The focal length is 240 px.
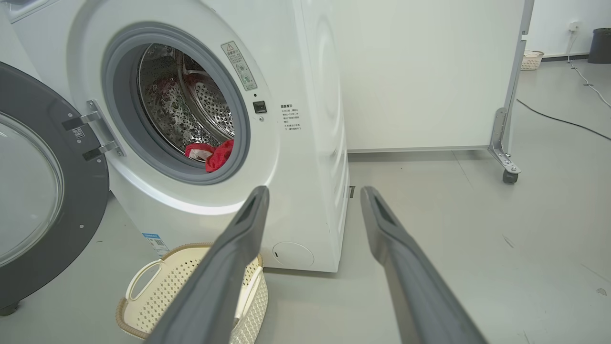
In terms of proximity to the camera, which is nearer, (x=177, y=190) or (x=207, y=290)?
(x=207, y=290)

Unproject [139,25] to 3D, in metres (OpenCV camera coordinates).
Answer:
(-0.281, -0.276, 0.389)

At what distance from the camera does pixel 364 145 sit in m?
1.06

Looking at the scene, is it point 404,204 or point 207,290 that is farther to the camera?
point 404,204

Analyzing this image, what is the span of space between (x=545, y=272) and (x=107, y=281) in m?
1.27

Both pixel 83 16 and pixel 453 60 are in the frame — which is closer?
pixel 83 16

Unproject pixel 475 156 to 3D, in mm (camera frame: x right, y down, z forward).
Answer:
(766, -140, 1042)

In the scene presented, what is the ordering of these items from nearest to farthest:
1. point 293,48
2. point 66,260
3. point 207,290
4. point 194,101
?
1. point 207,290
2. point 293,48
3. point 66,260
4. point 194,101

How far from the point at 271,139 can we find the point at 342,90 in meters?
0.61

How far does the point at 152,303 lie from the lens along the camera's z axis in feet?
1.79

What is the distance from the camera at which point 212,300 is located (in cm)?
6.2

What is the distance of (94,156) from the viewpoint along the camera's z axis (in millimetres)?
510

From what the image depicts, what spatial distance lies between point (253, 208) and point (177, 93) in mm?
736

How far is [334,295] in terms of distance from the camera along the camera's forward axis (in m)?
0.60

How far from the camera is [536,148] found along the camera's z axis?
101.2cm

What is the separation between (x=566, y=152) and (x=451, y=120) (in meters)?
0.55

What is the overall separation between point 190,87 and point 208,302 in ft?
2.66

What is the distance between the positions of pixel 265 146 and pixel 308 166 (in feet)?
0.31

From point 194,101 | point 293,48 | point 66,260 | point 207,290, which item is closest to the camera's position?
point 207,290

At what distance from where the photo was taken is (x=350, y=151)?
110.0 centimetres

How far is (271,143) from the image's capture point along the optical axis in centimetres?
45.7

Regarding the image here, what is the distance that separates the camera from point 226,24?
0.35 m

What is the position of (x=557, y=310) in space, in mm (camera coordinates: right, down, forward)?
(547, 265, 472)
